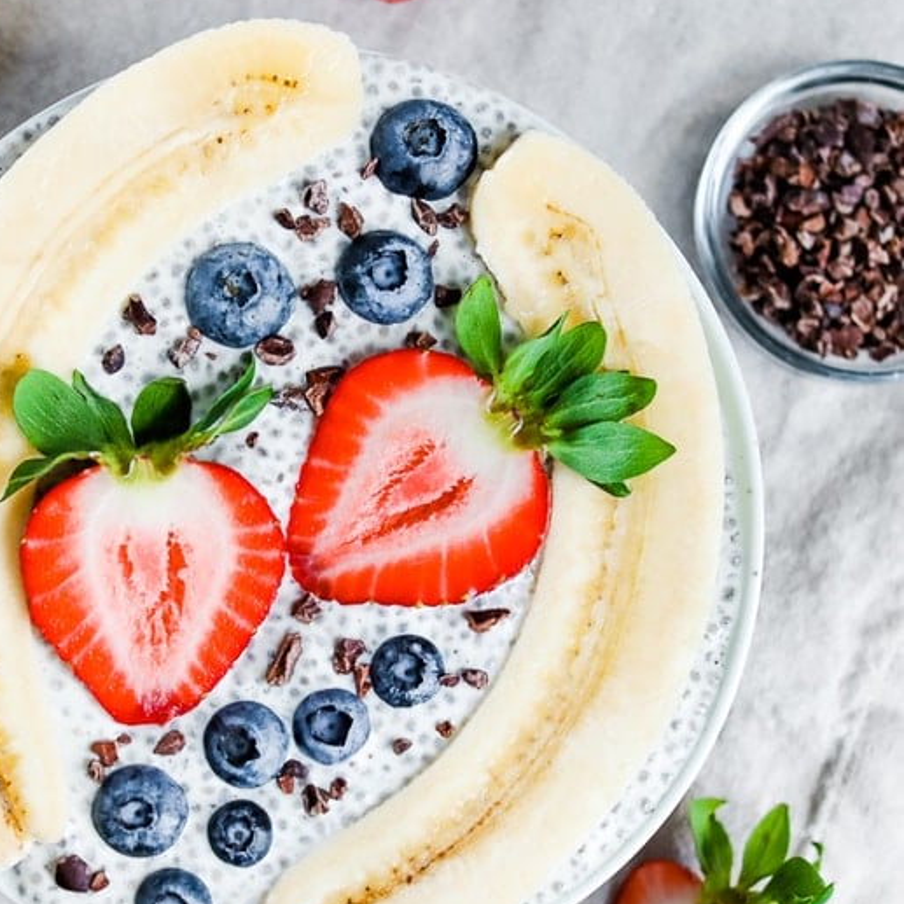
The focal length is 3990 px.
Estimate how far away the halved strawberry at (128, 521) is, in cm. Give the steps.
Opposite edges: (155, 378), (153, 725)
Actual size ~ 5.8 cm
Apparent size = sqrt((155 - 153)**2 + (725 - 378)**2) = 347 px
Depth = focal length * actual size / apparent size = 3990 * 5.8 / 347 = 66.7 cm
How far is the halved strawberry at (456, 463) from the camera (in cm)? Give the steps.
Opposite edges: (291, 572), (607, 339)
Actual size ~ 6.6 cm
Apparent size = sqrt((607 - 291)**2 + (572 - 339)**2) = 393 px
Depth = focal length * actual size / apparent size = 3990 * 6.6 / 393 = 67.0 cm
